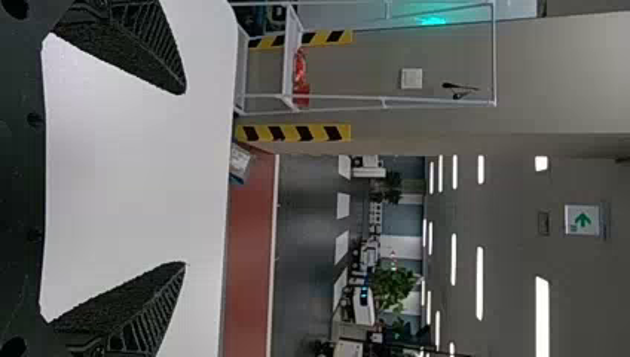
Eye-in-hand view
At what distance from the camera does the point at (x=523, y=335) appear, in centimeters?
Maybe 387.6 centimeters.

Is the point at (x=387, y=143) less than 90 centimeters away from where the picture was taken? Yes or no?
No

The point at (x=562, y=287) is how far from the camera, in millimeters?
3056 millimeters, roughly.

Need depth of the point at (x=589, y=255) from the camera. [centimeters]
Its depth is about 266.4 centimeters.

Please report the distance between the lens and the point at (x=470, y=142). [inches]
Its depth is about 80.9 inches.

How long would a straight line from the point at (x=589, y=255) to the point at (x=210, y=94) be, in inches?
Close to 133.4 inches.

